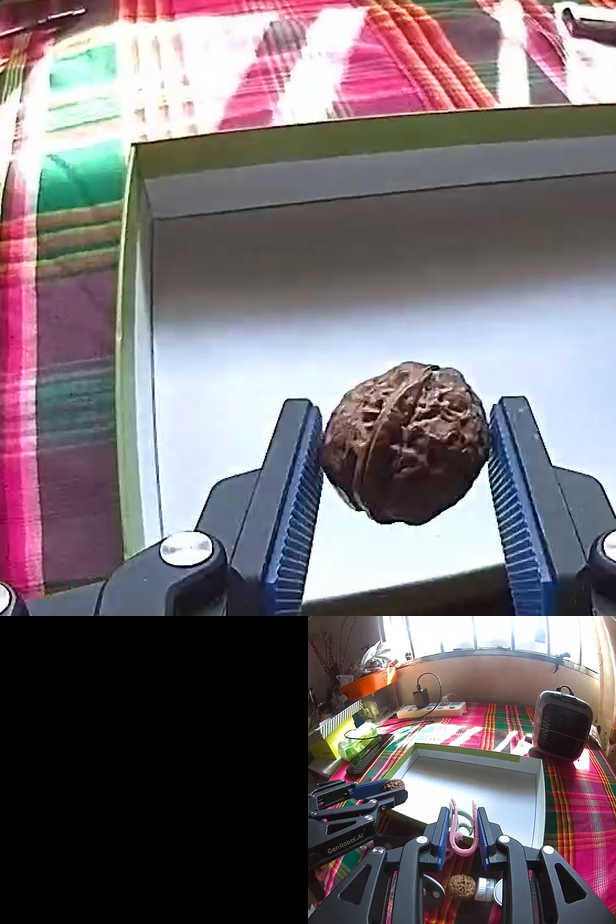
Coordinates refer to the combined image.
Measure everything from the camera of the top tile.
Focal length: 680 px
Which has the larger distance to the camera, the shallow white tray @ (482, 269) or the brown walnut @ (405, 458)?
Looks like the shallow white tray.
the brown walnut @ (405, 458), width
2.9 cm, roughly.
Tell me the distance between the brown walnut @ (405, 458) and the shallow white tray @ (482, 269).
Straight line: 12.7 cm.
